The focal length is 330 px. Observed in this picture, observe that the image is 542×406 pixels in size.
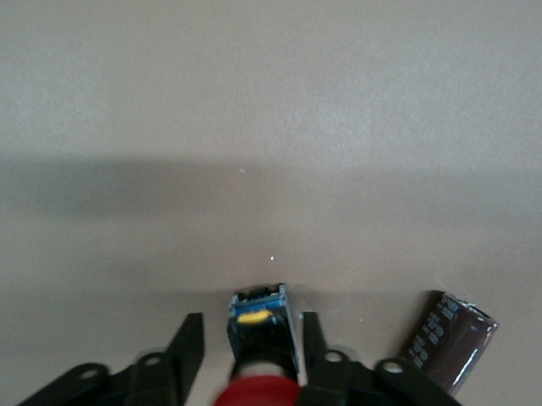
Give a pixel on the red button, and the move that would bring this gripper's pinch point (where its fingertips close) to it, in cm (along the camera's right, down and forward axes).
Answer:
(258,392), offset (0.5, 0.2, -5.3)

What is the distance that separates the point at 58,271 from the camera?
0.175 m

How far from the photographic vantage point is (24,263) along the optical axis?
0.173 meters

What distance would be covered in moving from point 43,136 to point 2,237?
58mm

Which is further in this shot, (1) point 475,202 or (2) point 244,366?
(1) point 475,202

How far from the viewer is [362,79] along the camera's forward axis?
0.551 feet

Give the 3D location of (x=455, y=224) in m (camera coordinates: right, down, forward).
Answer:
(0.104, 0.010, 0.186)

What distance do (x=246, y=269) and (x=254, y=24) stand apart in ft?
0.415

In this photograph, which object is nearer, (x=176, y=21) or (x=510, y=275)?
(x=176, y=21)

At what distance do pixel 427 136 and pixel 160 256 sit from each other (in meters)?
0.158

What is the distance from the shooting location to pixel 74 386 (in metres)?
0.100

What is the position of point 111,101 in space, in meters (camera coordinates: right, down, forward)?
(-0.080, -0.052, 0.162)

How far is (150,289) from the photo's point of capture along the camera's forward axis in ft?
0.593

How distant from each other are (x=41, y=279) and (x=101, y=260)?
0.111 ft

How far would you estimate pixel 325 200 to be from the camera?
0.585ft

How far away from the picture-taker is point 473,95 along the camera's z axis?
173mm

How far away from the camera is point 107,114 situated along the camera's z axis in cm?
16.3

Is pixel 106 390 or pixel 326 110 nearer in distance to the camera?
pixel 106 390
